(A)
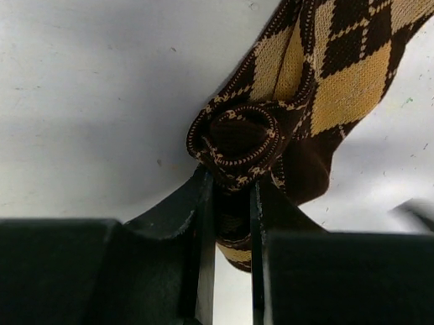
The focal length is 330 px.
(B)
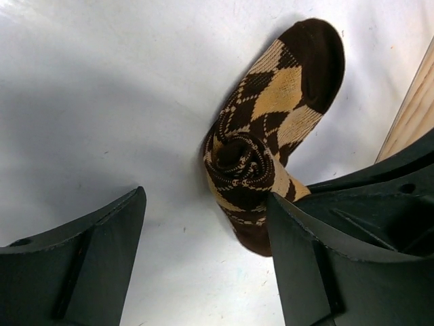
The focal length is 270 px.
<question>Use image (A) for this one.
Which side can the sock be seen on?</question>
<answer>right</answer>
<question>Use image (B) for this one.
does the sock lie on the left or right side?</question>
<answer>right</answer>
